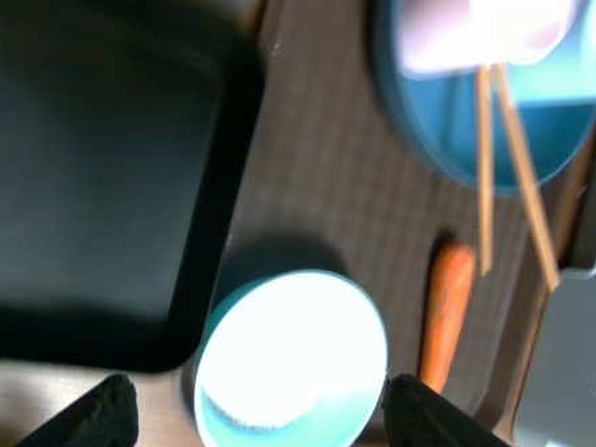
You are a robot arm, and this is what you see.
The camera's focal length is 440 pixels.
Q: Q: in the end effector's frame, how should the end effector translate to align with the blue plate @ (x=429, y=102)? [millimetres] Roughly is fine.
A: Just 125 mm right and 24 mm up.
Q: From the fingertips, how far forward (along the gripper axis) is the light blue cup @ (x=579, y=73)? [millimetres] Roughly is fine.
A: 213 mm.
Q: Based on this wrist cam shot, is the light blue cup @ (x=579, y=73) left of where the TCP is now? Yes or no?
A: No
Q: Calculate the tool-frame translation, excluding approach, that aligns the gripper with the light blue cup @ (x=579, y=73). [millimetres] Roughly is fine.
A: Shift 197 mm right and 49 mm up.
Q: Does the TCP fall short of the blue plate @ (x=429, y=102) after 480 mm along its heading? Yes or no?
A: No
